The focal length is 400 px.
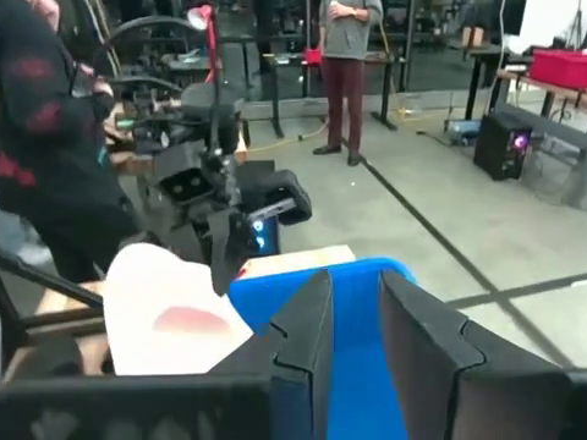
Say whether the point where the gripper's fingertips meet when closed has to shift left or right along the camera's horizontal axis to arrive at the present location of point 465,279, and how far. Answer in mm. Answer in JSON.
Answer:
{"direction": "right", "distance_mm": 1020}

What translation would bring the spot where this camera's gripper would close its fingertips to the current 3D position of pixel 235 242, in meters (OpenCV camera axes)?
(-0.072, 0.003, 0.266)

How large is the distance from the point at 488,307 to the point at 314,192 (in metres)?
1.717

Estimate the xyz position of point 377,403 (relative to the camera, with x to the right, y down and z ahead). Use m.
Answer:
(0.148, 0.325, 0.692)

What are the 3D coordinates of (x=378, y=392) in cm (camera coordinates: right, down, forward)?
(15.4, 31.2, 70.9)

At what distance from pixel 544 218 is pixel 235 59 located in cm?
389.7

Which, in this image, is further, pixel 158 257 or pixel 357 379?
pixel 357 379

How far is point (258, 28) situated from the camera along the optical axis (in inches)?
192.45

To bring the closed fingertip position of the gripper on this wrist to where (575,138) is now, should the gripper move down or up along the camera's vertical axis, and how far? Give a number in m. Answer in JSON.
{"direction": "up", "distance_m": 0.664}

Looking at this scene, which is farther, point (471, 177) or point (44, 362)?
point (471, 177)

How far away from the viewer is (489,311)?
2101mm

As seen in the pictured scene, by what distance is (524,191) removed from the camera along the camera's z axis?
331.4 cm

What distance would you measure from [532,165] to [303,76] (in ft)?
9.832

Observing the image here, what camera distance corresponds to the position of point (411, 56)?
5344 mm

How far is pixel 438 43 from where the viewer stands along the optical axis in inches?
207.66

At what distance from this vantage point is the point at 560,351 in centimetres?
183.2

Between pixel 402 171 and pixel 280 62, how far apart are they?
6.817ft

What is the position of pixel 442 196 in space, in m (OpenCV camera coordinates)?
(1.268, -0.204, 3.306)

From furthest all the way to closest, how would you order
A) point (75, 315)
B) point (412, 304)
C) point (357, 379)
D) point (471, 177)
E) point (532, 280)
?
point (471, 177), point (532, 280), point (75, 315), point (357, 379), point (412, 304)

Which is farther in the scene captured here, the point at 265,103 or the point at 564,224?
the point at 265,103

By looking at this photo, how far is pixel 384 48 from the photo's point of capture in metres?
5.161

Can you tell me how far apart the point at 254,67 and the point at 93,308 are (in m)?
4.646

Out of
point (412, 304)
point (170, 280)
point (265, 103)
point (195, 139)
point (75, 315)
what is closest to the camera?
point (412, 304)

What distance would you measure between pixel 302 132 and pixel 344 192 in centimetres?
165.5

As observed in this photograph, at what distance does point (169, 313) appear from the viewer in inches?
12.25

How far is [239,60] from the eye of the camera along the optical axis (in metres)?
4.993

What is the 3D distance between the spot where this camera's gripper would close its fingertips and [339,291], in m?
0.639
